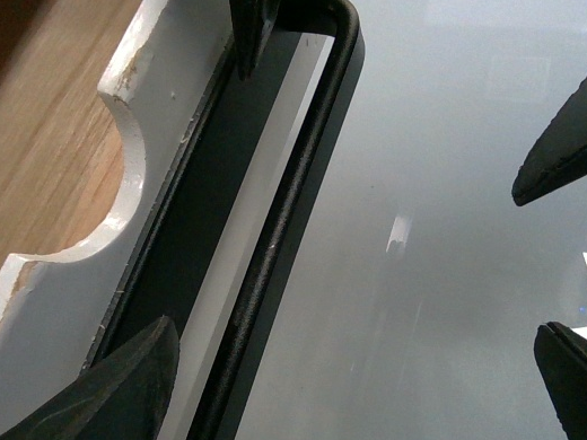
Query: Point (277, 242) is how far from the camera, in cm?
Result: Point (277, 242) sits about 11.1 centimetres away.
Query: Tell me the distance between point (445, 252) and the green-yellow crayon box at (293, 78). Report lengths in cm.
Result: I can't spot any green-yellow crayon box.
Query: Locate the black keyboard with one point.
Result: I can't tell, because I don't see any black keyboard.
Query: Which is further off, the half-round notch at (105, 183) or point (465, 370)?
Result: That would be point (465, 370).
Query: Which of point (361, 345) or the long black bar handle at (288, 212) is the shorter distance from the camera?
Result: The nearer one is the long black bar handle at (288, 212).
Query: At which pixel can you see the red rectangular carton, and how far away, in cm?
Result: The camera can't see the red rectangular carton from here.
